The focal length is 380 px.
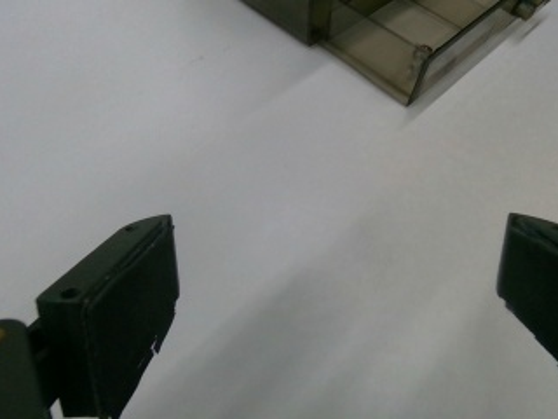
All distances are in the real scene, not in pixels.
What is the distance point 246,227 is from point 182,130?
66 mm

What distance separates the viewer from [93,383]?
0.207 feet

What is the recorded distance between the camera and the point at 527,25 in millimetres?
234

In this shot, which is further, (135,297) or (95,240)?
(95,240)

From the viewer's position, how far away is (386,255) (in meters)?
0.15

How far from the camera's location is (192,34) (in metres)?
0.23

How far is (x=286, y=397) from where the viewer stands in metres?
0.13

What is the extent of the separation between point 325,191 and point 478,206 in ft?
0.23

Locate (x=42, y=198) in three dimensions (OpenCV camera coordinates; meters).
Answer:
(-0.106, -0.005, 0.174)

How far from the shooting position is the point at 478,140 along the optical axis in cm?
18.5

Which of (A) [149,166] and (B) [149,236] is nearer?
(B) [149,236]

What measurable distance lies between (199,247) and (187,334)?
3.5 cm

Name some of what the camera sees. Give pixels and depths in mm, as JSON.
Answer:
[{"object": "drawer", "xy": [414, 54], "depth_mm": 179}]

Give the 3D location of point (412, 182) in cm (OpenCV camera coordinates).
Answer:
(6.2, -1.3, 17.3)

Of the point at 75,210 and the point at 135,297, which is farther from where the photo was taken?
the point at 75,210

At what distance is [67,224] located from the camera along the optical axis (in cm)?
16.7

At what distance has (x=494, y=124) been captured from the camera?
0.625 ft

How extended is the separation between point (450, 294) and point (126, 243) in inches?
4.81
